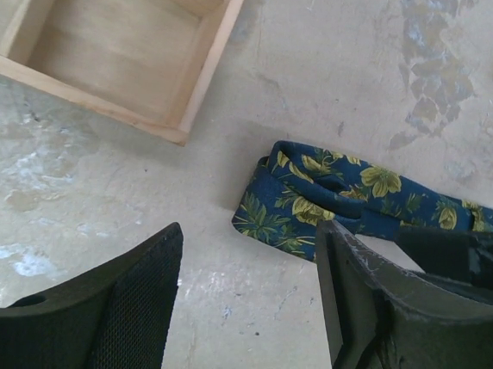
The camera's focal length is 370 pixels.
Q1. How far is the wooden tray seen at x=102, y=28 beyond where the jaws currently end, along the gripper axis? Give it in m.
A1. 0.108 m.

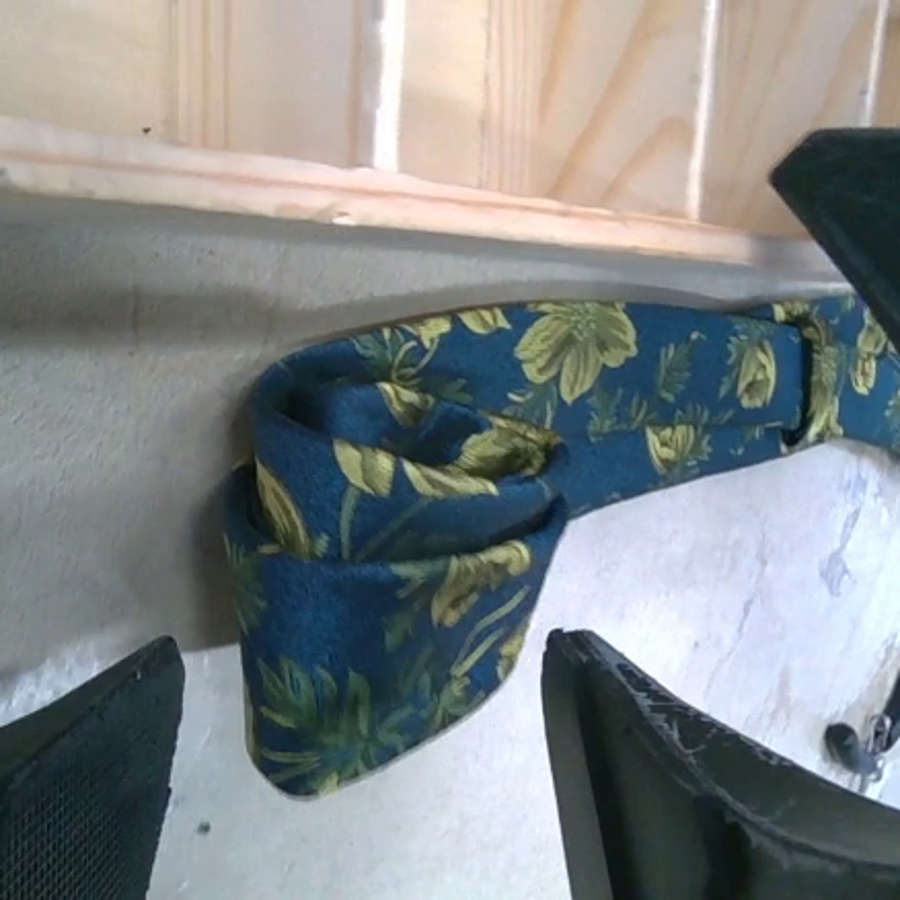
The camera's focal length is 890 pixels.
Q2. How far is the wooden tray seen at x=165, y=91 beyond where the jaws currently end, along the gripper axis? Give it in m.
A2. 0.067 m.

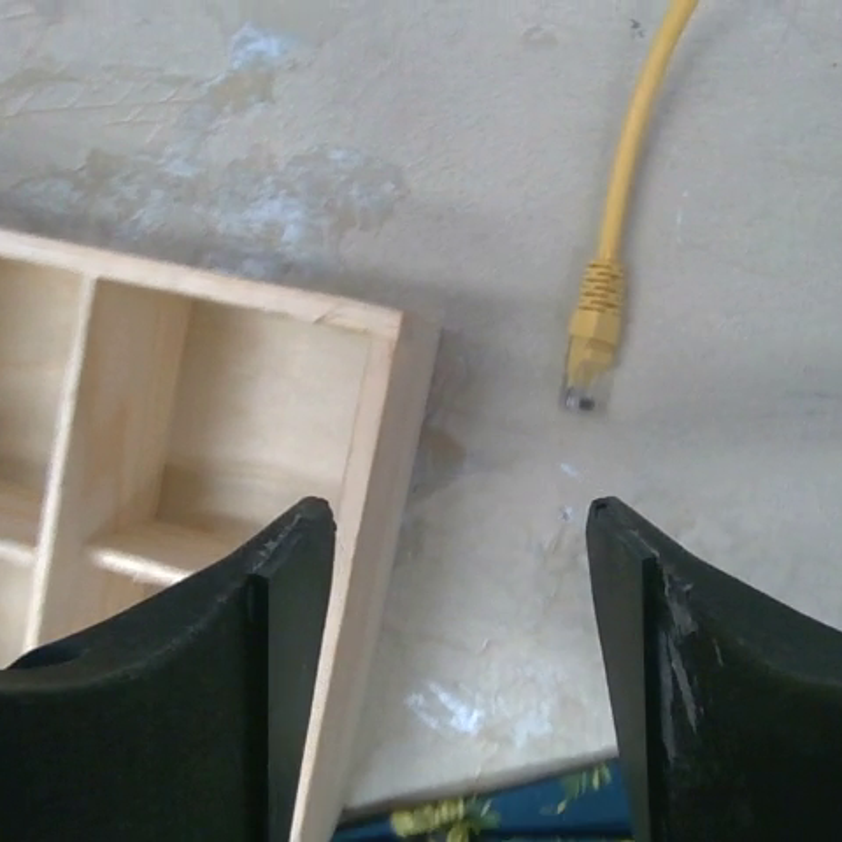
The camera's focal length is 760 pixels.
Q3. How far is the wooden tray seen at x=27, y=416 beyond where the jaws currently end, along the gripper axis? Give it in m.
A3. 0.075 m.

